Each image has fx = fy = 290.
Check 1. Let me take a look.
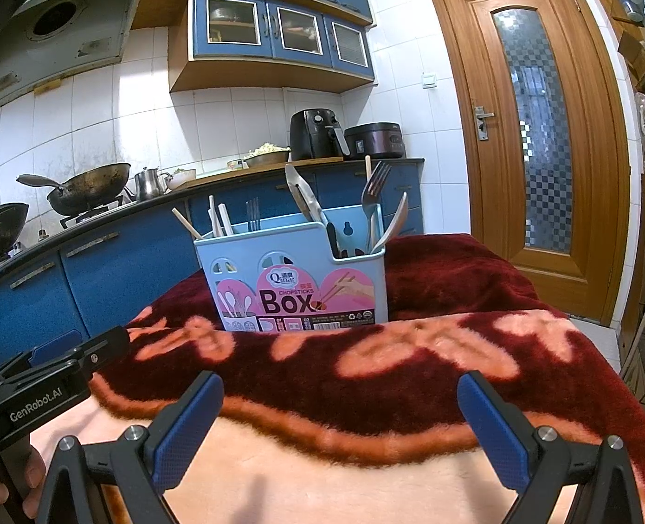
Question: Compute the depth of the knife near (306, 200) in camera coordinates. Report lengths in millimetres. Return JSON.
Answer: {"value_mm": 294}

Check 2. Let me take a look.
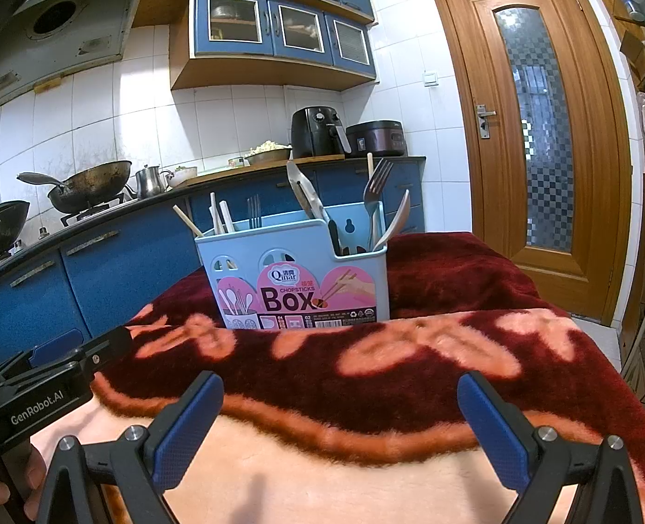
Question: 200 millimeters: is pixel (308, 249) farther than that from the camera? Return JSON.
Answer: {"value": true}

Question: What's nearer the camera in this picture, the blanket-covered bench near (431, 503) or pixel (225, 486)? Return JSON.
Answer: {"value": "blanket-covered bench near (431, 503)"}

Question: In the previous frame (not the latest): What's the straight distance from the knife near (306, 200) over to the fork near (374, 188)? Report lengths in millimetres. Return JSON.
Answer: {"value_mm": 71}

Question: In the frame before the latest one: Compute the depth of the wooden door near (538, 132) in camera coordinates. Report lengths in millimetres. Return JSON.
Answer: {"value_mm": 949}

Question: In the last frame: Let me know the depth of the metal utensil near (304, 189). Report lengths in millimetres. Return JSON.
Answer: {"value_mm": 293}

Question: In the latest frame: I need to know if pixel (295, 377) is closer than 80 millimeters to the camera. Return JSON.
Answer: {"value": false}

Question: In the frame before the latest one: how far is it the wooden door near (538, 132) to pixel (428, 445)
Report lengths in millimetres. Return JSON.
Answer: {"value_mm": 1451}

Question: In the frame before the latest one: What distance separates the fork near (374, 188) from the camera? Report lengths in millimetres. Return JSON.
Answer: {"value_mm": 278}

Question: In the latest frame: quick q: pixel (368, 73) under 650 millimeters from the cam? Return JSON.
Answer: {"value": false}

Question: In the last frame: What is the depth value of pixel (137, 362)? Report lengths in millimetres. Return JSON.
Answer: {"value_mm": 251}

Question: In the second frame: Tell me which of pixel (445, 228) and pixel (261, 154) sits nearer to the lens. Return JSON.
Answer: {"value": "pixel (261, 154)"}

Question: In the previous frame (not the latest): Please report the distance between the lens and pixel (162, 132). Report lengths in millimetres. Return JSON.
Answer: {"value_mm": 1033}

